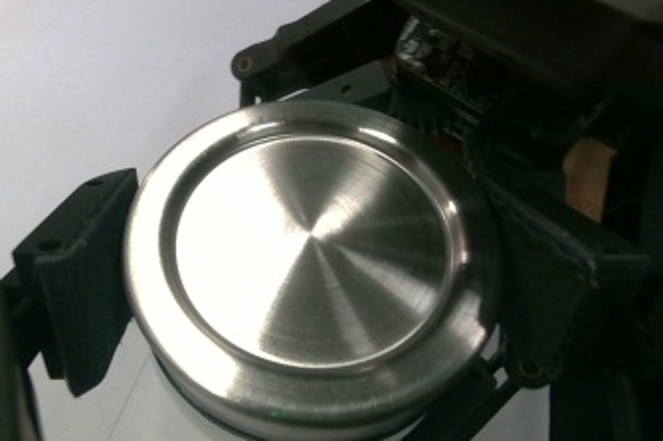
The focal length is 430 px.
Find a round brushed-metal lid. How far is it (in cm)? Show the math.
Position in the image: (313, 269)
Opposite edges: (127, 274), (495, 274)
Size in the image = 495 - 127 = 368 px
Actual size: about 7.2 cm
Depth = focal length * actual size / size in the image = 430 * 7.2 / 368 = 8.4 cm
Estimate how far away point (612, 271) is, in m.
0.068
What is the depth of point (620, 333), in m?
0.070
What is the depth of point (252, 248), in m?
0.086
